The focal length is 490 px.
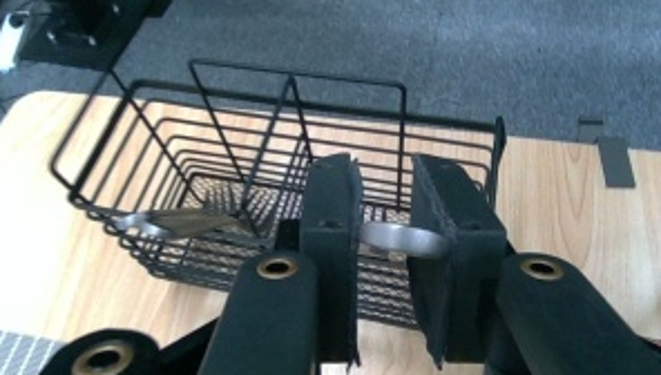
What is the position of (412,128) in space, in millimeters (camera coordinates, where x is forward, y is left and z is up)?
(395, -67, 48)

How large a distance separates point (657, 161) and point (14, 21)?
1.781 meters

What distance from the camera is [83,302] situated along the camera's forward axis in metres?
0.350

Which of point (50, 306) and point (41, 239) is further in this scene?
point (41, 239)

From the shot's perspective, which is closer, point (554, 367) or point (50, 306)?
point (554, 367)

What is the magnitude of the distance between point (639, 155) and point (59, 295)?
44.5 cm

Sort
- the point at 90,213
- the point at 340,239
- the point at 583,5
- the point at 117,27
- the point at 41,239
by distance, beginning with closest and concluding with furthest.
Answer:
the point at 340,239, the point at 90,213, the point at 41,239, the point at 583,5, the point at 117,27

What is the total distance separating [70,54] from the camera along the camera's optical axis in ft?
4.797

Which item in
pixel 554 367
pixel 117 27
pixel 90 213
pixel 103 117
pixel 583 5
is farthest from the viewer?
pixel 117 27

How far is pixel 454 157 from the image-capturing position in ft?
1.241

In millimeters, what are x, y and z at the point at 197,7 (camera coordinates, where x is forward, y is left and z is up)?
(1514, 404, 549)

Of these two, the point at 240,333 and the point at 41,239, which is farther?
the point at 41,239

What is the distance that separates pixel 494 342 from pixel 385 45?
1.331m

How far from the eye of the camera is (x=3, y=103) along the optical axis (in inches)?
55.32

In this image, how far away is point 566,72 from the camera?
1.219 metres

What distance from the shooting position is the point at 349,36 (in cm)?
137.3

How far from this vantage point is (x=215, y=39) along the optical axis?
1.437 metres

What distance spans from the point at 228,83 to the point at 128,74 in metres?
0.318

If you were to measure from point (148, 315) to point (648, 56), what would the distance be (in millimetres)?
1358

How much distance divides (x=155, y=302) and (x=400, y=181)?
0.629 feet

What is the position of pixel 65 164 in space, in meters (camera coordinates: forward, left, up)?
(0.417, 0.223, 0.019)

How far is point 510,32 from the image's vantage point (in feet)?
4.295

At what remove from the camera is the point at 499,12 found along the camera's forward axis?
135.2 cm
